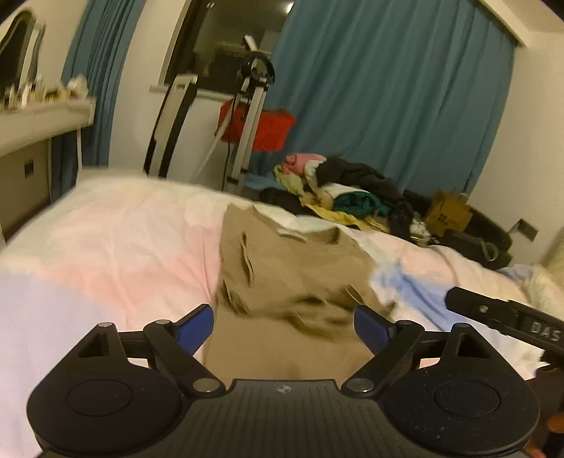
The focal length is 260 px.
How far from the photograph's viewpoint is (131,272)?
0.255 metres

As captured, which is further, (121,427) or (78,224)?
(78,224)

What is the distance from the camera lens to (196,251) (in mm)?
329

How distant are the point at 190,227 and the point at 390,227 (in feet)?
3.542

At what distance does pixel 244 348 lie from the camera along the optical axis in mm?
233

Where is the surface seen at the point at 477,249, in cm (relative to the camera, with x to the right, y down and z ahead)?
(101.7, 4.2, 107.0)

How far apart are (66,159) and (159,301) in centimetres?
170.5

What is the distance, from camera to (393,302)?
1.315 feet

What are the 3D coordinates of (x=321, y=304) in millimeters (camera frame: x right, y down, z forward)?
(48, 78, 310)

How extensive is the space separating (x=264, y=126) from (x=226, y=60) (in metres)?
0.658

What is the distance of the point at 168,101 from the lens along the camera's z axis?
93.8 cm

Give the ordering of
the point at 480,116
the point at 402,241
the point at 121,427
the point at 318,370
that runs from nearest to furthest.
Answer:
the point at 121,427, the point at 318,370, the point at 402,241, the point at 480,116

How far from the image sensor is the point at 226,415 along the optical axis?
1.87 inches

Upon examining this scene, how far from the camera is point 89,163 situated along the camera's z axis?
1.310m

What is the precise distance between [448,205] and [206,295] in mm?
1634

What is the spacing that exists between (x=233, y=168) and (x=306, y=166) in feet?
1.202

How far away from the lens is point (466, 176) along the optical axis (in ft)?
5.103

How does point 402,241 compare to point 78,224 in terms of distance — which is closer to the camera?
point 78,224

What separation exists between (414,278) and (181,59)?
1.657 metres

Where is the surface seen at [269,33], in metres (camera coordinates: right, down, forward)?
(-0.075, -1.269, 1.205)

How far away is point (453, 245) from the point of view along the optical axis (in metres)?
1.092

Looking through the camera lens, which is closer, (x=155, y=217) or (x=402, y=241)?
(x=155, y=217)

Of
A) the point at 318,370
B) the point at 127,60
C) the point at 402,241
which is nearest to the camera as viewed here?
the point at 318,370
